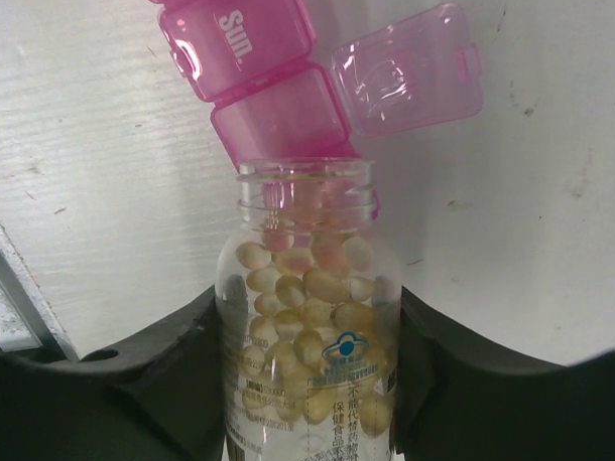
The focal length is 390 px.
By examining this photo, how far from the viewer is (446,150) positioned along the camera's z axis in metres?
0.147

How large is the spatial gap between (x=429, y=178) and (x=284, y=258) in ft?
0.280

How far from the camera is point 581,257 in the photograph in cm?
16.6

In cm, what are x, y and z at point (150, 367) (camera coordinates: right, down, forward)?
(-2.6, 2.3, 6.6)

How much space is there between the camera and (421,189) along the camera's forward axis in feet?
0.504

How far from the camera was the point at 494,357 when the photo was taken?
0.070 meters

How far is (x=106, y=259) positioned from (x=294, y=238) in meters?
0.115

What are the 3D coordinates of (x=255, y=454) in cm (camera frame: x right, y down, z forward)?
(-1.3, 5.5, 9.5)

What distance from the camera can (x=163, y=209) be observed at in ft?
0.519

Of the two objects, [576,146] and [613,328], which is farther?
[613,328]

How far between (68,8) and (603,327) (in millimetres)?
255

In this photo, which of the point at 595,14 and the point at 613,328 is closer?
the point at 595,14

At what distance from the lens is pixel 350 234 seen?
9.1cm

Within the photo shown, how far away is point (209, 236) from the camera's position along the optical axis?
0.535 ft

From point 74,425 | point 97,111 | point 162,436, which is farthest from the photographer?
point 97,111

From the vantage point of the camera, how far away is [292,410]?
0.295 feet

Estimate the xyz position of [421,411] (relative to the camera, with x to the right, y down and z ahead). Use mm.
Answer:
(26, 41, 87)

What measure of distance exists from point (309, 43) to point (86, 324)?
0.160 m

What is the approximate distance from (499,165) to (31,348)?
0.774 feet

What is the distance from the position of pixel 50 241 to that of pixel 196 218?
0.207 ft

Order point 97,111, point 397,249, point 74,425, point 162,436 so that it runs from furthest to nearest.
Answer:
point 397,249 → point 97,111 → point 162,436 → point 74,425

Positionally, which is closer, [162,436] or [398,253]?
[162,436]

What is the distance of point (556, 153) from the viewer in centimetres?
14.7
